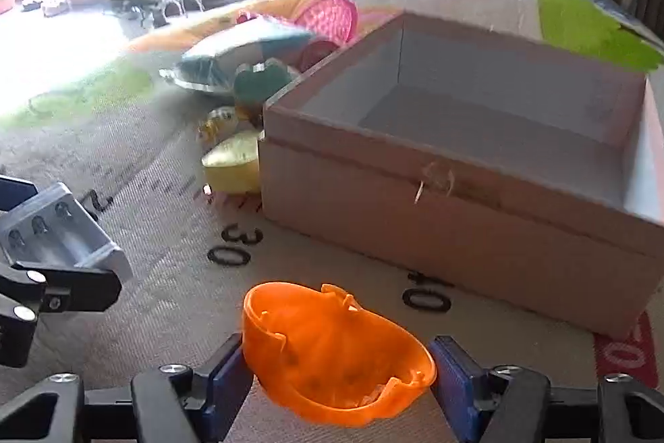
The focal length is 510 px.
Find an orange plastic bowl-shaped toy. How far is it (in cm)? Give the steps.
Pixel: (336, 358)
Edges: (292, 412), (360, 306)
Span in pixels = √((360 − 292)² + (412 − 306)²) = 126 px
Actual span ≈ 3.2 cm
Distance = focal length × actual span ÷ span in pixels = 510 × 3.2 ÷ 126 = 13.0 cm
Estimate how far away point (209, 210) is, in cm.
28.1
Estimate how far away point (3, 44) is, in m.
2.071
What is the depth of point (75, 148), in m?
0.328
